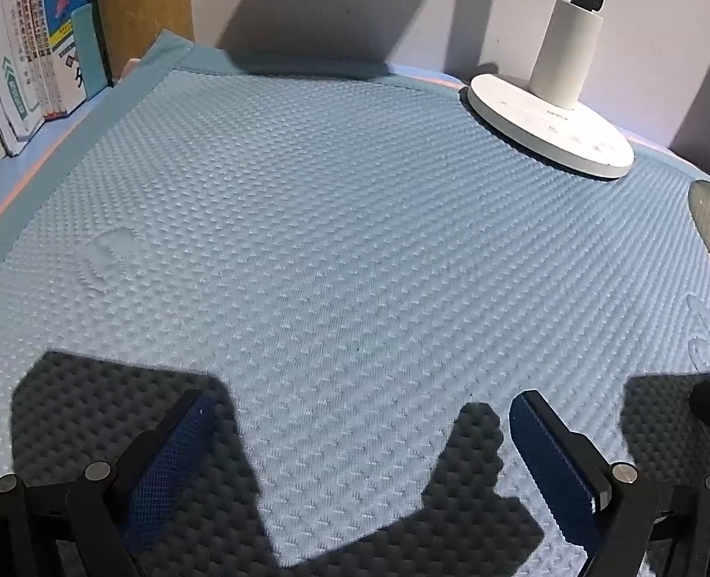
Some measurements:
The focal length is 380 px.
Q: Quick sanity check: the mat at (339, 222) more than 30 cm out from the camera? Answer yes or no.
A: No
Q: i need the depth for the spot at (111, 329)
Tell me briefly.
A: Seen from the camera, the spot at (111, 329) lies at a depth of 13 cm.
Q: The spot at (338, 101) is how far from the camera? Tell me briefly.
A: Relative to the camera, the spot at (338, 101) sits at a depth of 25 cm.
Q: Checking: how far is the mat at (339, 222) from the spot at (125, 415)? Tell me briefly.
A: Measured in 3D, the distance from the mat at (339, 222) to the spot at (125, 415) is 12 cm.
